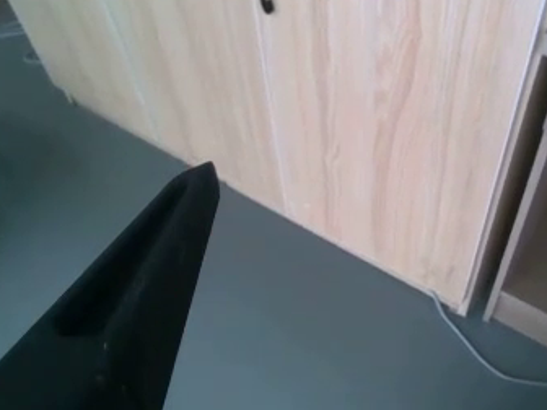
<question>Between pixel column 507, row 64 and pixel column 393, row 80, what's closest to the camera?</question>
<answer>Pixel column 507, row 64</answer>
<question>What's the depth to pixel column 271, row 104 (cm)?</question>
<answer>98.1 cm</answer>
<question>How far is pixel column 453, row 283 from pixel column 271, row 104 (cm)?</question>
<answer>47.7 cm</answer>
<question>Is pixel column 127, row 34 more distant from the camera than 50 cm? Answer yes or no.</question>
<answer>Yes</answer>
